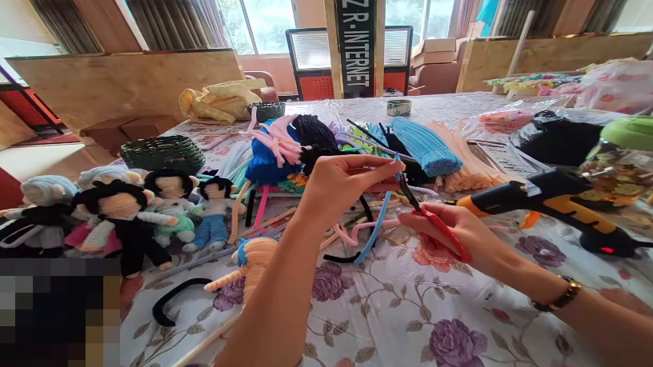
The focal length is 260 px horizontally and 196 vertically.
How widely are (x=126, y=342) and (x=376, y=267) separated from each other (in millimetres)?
242

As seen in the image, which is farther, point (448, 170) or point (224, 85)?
point (224, 85)

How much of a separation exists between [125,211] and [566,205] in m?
0.48

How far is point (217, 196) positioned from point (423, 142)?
1.174ft

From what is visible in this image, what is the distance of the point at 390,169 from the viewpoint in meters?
0.24

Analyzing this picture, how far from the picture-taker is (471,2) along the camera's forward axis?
9.561 ft

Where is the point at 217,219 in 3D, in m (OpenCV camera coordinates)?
(-0.147, 0.065, 0.371)

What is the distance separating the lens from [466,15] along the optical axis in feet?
10.21

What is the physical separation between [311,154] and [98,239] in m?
0.27

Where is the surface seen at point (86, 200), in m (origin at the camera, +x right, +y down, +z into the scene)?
(-0.252, 0.022, 0.302)

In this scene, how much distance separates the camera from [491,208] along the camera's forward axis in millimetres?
287

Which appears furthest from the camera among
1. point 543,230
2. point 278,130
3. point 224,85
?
point 224,85

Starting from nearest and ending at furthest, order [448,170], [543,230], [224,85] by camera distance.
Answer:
1. [543,230]
2. [448,170]
3. [224,85]

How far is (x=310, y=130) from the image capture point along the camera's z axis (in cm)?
45.1

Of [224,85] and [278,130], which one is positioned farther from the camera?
[224,85]

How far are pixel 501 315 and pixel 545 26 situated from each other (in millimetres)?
3276

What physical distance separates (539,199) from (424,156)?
0.19 metres

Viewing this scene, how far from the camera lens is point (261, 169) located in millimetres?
386

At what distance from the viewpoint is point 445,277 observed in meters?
0.26

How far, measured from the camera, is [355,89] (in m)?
4.33

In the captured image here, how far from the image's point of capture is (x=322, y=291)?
26.9cm

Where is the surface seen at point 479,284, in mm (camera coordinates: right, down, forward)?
(158, 138, 251)

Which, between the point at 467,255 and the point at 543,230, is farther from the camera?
the point at 543,230
